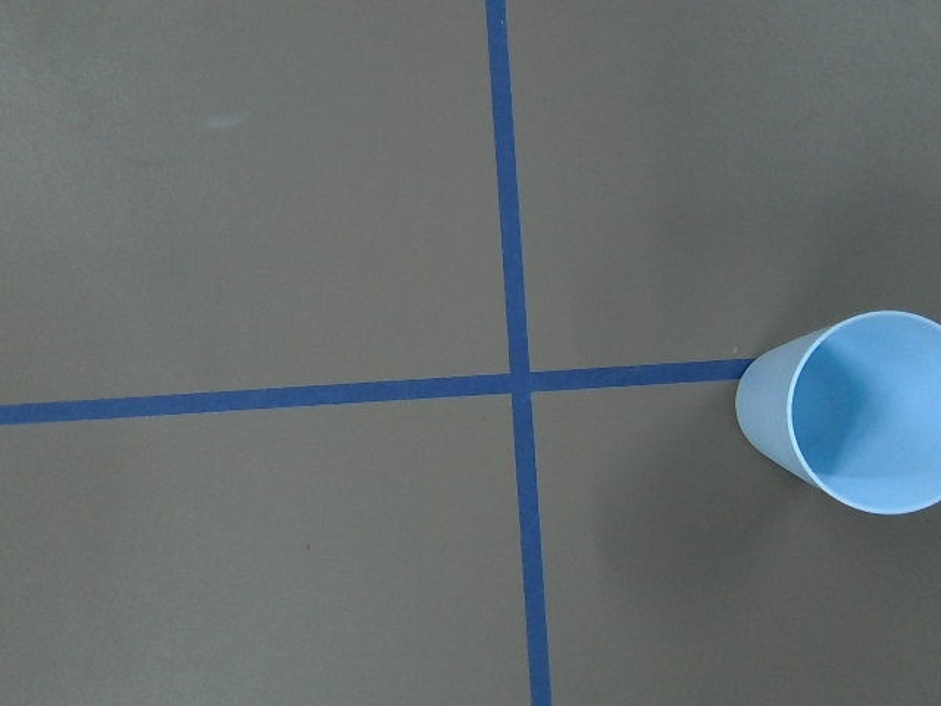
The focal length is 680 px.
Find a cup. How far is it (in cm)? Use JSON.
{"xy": [838, 405], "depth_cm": 33.2}
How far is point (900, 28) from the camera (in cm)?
34.2
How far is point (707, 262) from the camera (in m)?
0.34
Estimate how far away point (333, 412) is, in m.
0.34
